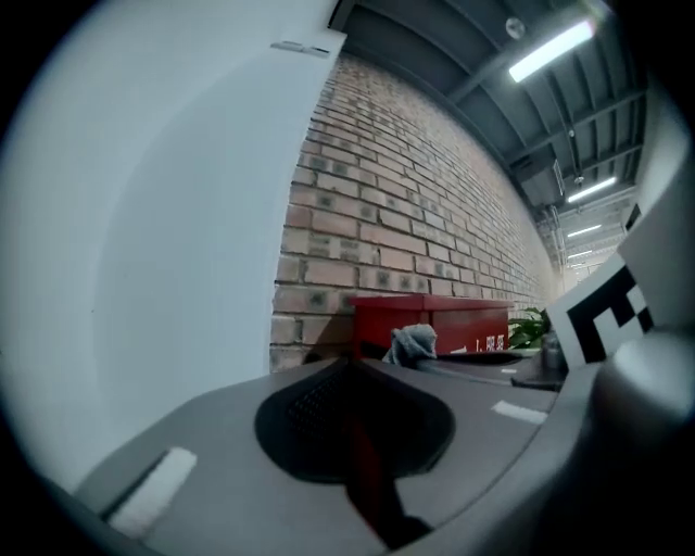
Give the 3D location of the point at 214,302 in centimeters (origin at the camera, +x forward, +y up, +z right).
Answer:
(11.9, -2.1, -11.5)

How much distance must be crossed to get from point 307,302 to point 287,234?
0.494 ft

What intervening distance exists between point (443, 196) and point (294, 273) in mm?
680

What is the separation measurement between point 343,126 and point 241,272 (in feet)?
2.061

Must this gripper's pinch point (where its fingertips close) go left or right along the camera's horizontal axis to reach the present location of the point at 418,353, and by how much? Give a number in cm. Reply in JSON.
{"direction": "right", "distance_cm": 5.7}

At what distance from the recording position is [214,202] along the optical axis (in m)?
0.130

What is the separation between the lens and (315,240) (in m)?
0.350

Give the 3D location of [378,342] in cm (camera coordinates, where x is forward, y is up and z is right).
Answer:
(24.9, -10.3, 5.1)

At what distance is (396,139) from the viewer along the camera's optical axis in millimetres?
560

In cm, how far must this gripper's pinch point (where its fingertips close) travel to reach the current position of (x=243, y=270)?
12.2

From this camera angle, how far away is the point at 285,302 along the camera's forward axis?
1.003 feet

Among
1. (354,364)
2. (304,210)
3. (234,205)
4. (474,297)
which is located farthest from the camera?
(474,297)

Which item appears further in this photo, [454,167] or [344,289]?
[454,167]

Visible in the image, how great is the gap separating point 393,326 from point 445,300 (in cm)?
8.0

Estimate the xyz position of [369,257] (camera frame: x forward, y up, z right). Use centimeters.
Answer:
(39.6, 4.9, 5.6)

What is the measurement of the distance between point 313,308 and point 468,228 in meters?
0.763

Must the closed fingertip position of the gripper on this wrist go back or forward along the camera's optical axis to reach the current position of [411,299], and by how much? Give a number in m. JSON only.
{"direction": "forward", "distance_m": 0.065}

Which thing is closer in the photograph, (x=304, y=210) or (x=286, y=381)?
(x=286, y=381)

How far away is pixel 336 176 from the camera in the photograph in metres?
0.401

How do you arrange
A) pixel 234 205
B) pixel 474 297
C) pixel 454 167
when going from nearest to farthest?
pixel 234 205 < pixel 474 297 < pixel 454 167

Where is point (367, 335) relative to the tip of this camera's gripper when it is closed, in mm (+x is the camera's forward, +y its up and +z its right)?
(175, -50, 30)

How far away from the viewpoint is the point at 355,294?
1.200 ft

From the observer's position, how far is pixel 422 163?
1.947 ft

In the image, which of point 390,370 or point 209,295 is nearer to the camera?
point 390,370

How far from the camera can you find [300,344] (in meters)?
0.303

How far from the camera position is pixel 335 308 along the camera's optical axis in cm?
34.2

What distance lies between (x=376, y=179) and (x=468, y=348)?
0.489 m
